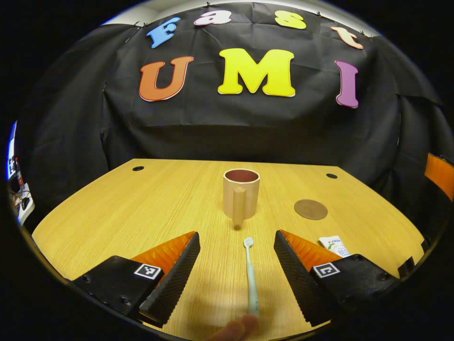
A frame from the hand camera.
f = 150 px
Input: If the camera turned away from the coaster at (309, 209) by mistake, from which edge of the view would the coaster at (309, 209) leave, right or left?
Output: Right.
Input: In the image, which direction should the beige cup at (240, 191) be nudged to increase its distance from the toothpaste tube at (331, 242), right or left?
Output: Left.
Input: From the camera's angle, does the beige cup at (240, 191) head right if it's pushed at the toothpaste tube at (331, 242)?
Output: Yes.
